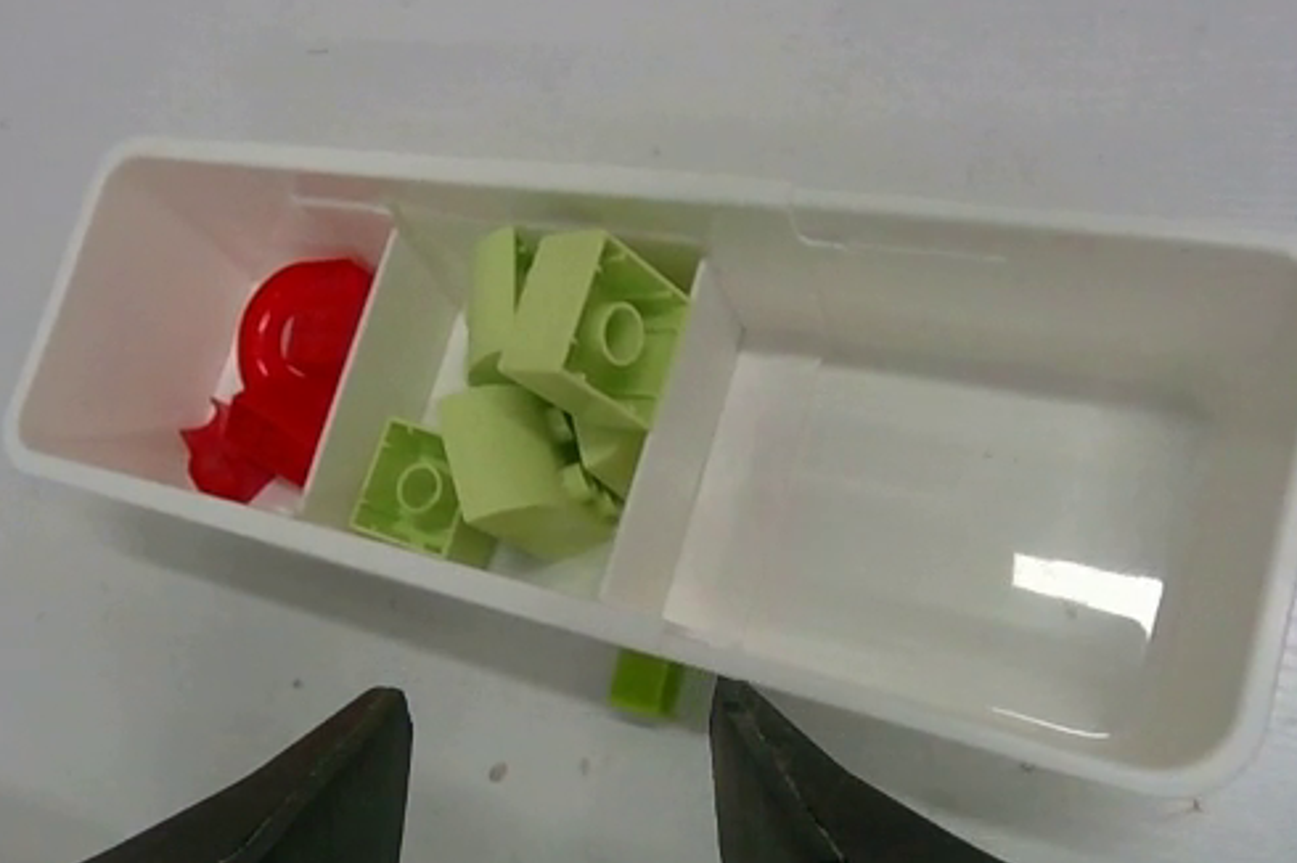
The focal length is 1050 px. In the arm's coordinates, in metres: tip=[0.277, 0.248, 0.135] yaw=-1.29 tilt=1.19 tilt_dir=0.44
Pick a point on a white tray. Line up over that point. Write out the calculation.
White tray: at (985, 737)
Spot straight below the gripper: (754, 772)
Offset right in the picture ≈ 0.055 m
Offset up in the picture ≈ -0.001 m
Picture right, in the arm's axes = (cos(yaw), sin(yaw)) = (cos(-1.29), sin(-1.29)) = (0.277, -0.961)
Picture up, in the arm's axes = (-sin(yaw), cos(yaw)) = (0.961, 0.277)
Move = offset right × picture right + offset up × picture up = 0.055 × (0.277, -0.961) + (-0.001) × (0.961, 0.277) = (0.014, -0.053) m
New position = tip + move = (0.277, 0.248) + (0.014, -0.053) = (0.291, 0.195) m
Length of the move = √(0.014² + (-0.053)²) = 0.055 m
Already lined up (within 0.02 m)? 0.055 ≥ 0.02, so no
